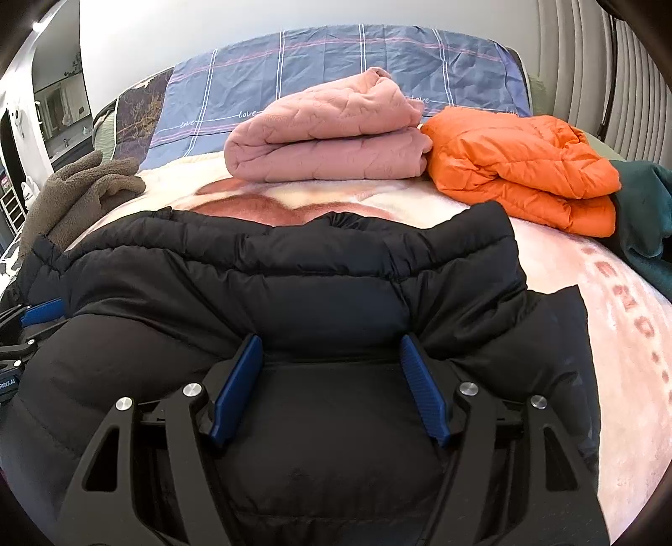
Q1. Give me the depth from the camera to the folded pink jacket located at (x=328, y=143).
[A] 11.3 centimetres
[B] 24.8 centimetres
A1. B

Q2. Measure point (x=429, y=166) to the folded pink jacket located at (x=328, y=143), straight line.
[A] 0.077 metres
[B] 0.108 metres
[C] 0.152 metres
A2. B

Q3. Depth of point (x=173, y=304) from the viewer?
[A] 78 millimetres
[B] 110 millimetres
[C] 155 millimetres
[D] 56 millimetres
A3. B

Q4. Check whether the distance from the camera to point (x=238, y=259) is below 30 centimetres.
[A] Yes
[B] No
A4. A

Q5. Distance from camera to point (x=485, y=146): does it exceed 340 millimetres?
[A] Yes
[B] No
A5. B

